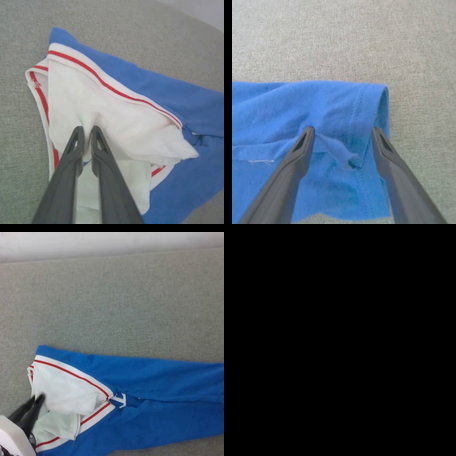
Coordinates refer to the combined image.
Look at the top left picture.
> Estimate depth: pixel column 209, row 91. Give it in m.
It's roughly 0.263 m from the lens.
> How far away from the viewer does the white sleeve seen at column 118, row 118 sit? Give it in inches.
About 6.0 in.
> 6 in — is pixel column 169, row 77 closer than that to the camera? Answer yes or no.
no
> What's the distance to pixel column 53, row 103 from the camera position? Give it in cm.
Around 12.8 cm.
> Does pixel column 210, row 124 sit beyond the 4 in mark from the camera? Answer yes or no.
yes
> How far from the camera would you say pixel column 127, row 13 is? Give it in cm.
The depth is 26.1 cm.
